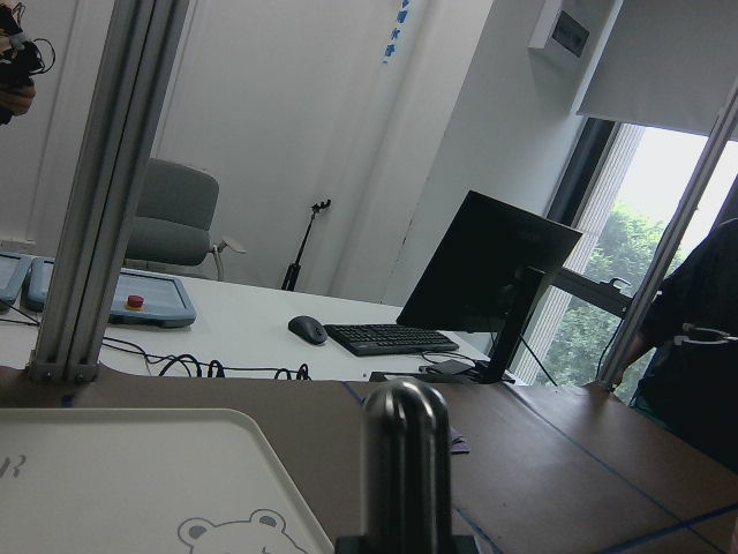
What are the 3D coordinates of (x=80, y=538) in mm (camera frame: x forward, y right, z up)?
(416, -226, -201)

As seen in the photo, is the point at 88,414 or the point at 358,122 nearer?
the point at 88,414

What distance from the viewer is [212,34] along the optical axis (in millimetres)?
2356

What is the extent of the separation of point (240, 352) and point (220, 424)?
1.510ft

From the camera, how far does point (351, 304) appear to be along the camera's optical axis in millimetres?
1673

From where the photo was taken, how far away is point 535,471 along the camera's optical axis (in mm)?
795

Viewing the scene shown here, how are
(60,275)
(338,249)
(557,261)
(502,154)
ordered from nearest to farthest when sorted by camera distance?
(60,275) → (557,261) → (502,154) → (338,249)

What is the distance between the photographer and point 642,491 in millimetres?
861

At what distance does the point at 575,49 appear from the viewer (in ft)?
8.511

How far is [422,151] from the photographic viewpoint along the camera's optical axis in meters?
2.458

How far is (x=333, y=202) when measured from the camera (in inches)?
113.34

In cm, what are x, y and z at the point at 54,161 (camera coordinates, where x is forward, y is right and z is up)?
(222.5, -130.9, 49.5)

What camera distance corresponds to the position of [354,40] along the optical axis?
2.715m

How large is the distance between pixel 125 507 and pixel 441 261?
771mm

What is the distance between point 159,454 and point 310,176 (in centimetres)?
243.6

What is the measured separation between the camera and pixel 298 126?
2720mm

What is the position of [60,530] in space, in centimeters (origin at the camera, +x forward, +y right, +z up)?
(41.7, -24.1, -19.5)

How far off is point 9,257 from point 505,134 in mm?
2160

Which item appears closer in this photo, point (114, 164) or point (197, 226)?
point (114, 164)

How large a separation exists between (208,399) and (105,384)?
0.390ft

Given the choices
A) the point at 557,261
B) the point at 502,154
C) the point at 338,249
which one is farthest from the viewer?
the point at 338,249

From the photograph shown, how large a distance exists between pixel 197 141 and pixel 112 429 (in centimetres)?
216.6

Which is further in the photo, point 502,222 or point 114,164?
point 502,222
